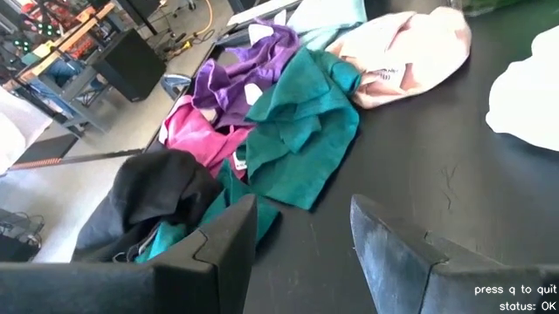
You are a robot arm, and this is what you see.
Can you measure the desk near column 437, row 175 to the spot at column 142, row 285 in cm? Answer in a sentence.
The estimated distance from the spot at column 142, row 285 to the desk near column 437, row 175 is 27.1 cm.
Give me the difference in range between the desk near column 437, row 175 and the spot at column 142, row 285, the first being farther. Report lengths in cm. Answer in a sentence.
From the camera, the desk near column 437, row 175 is more distant than the spot at column 142, row 285 by 22.0 cm.
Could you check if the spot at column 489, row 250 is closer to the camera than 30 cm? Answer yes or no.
Yes.
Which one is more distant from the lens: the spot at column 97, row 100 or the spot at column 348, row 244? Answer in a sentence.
From the camera's viewpoint, the farther of the spot at column 97, row 100 and the spot at column 348, row 244 is the spot at column 97, row 100.
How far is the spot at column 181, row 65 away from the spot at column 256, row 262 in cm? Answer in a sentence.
Measured point to point, the spot at column 181, row 65 and the spot at column 256, row 262 are 356.6 cm apart.
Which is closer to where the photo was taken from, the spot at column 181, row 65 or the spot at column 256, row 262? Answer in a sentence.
Between the spot at column 181, row 65 and the spot at column 256, row 262, the one closer to the camera is the spot at column 256, row 262.
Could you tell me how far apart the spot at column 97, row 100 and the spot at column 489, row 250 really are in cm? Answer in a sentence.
A string stretched from the spot at column 97, row 100 to the spot at column 489, row 250 would measure 408.1 cm.
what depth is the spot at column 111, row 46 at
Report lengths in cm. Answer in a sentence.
The spot at column 111, row 46 sits 311.3 cm from the camera.
